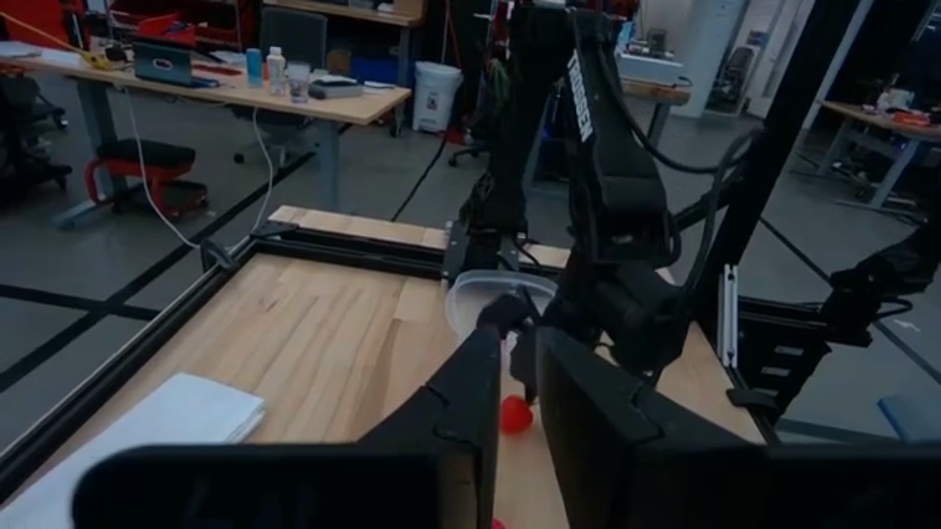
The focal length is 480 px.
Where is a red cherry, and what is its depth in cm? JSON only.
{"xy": [515, 409], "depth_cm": 51.9}
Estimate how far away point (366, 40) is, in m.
3.840
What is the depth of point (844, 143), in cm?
479.9
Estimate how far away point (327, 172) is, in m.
2.552
